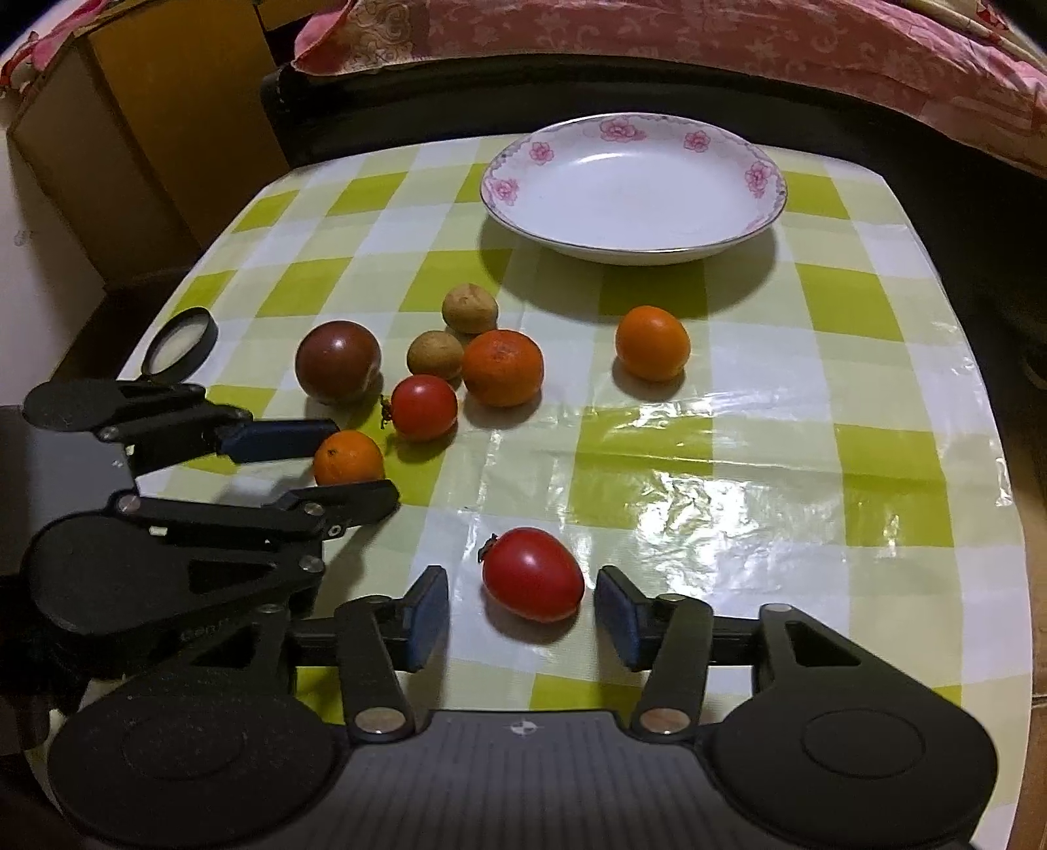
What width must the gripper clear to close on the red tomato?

35 mm.

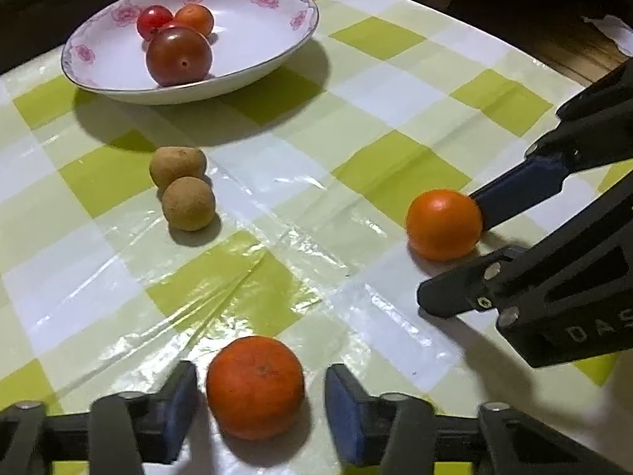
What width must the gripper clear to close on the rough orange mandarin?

32 mm.

